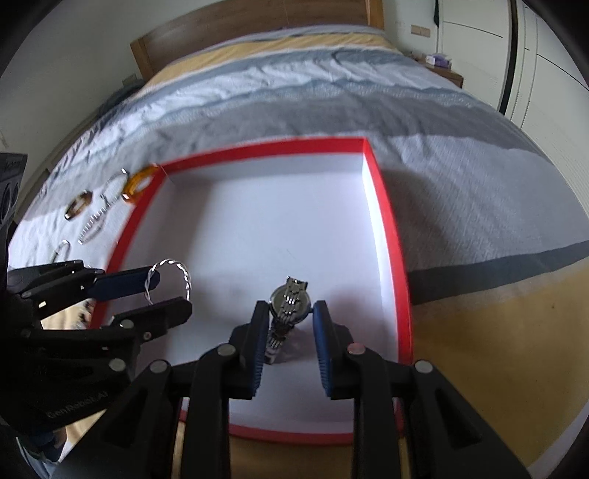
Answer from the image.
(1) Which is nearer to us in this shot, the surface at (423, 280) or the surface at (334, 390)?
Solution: the surface at (334, 390)
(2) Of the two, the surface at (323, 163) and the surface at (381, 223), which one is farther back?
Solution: the surface at (323, 163)
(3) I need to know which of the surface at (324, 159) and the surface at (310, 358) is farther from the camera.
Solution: the surface at (324, 159)
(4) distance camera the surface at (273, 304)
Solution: 12.1 cm
